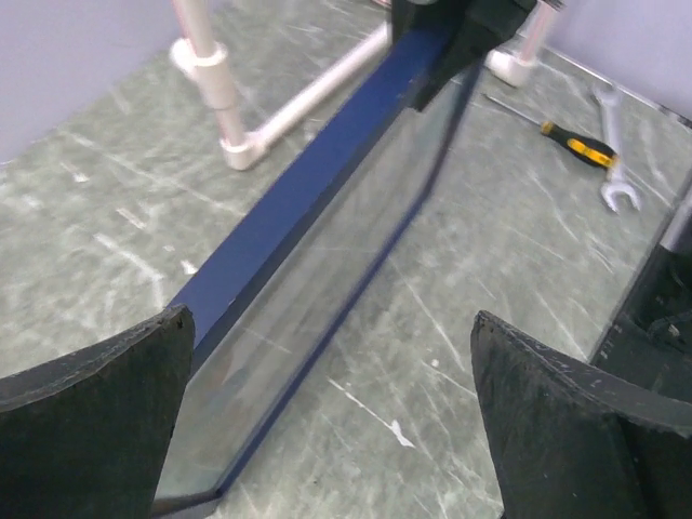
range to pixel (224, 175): 59.3 cm
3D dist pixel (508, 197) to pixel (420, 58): 41.5 cm
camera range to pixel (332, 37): 70.5 cm
